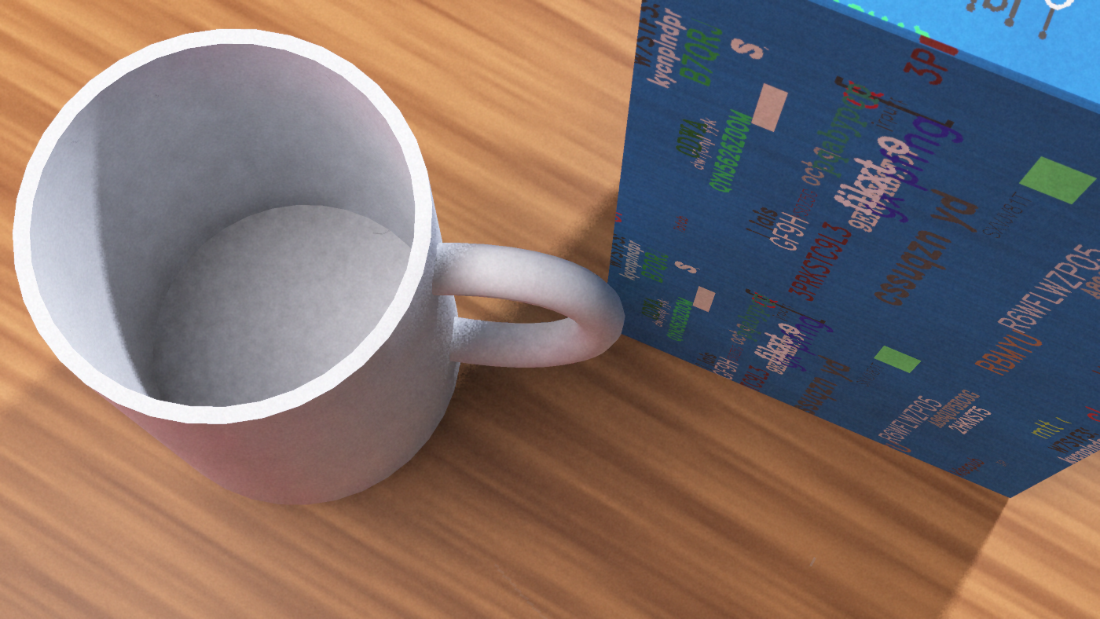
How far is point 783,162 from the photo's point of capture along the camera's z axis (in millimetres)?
232

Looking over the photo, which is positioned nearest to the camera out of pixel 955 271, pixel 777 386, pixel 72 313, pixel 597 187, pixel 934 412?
pixel 955 271

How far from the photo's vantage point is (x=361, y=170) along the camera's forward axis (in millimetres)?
330

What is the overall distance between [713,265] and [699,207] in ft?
0.09

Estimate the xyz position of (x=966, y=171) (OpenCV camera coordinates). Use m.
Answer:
(0.057, -0.019, 0.209)

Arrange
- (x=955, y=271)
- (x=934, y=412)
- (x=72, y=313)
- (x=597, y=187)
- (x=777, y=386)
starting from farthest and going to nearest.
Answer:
1. (x=597, y=187)
2. (x=777, y=386)
3. (x=934, y=412)
4. (x=72, y=313)
5. (x=955, y=271)

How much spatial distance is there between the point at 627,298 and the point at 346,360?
86 mm

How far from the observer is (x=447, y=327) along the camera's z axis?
0.32 meters

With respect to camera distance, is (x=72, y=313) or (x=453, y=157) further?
(x=453, y=157)

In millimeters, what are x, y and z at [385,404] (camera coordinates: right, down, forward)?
(-32, 19, 296)

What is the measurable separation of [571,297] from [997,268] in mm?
83

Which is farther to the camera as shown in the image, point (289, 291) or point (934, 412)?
point (289, 291)

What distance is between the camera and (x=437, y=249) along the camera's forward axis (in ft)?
0.93

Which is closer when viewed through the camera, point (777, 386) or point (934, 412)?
point (934, 412)

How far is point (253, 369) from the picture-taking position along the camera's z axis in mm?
354

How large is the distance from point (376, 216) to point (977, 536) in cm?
15.8

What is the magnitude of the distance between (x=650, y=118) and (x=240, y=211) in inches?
5.98

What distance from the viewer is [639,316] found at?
0.34 meters

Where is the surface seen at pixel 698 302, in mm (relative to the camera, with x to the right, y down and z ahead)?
(31, -1, 313)

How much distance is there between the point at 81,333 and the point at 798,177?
0.466 feet

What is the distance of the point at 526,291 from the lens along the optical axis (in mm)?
282

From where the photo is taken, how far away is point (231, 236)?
14.30 inches

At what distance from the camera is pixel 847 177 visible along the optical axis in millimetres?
227
